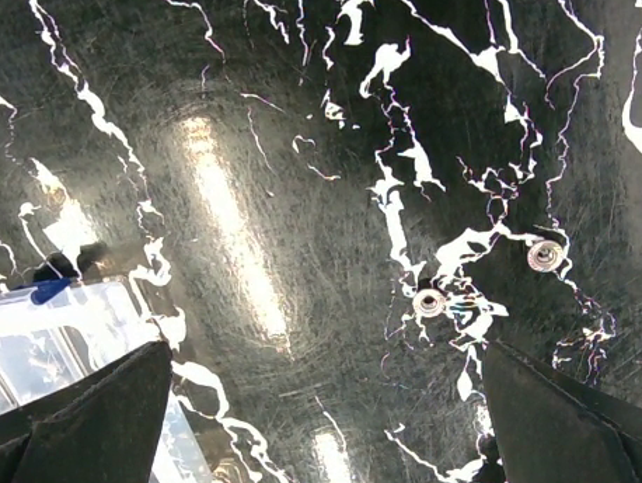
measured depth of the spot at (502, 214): 213 millimeters
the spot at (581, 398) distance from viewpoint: 98 millimeters
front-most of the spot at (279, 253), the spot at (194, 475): the spot at (279, 253)
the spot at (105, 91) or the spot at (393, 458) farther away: the spot at (393, 458)
